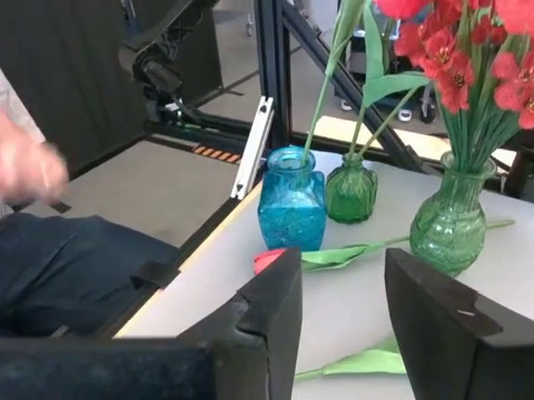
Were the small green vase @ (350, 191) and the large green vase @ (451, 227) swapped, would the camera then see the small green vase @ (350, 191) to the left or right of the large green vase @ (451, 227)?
Right
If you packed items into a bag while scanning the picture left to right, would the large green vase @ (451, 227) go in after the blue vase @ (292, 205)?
Yes
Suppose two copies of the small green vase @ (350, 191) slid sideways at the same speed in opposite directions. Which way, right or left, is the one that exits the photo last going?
Left
